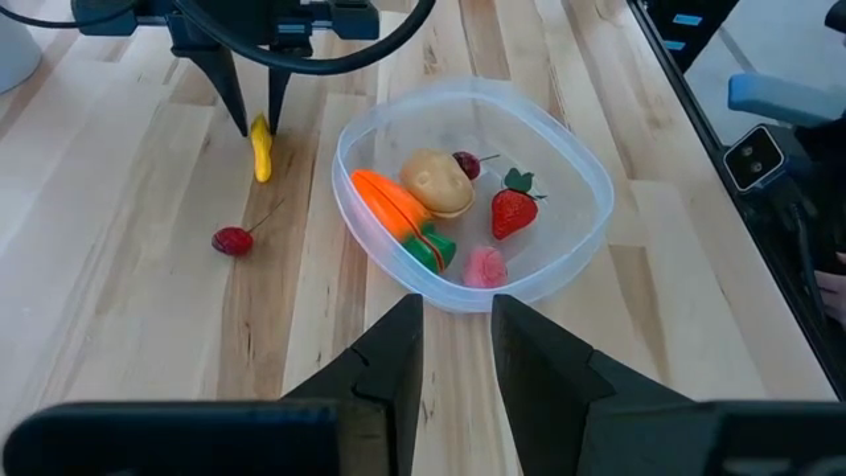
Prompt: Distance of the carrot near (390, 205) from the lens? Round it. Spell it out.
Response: twenty-seven centimetres

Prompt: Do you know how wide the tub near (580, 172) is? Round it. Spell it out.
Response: twenty centimetres

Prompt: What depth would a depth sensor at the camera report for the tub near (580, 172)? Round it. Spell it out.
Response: thirty-five centimetres

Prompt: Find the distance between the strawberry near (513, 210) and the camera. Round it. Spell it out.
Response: twenty-nine centimetres

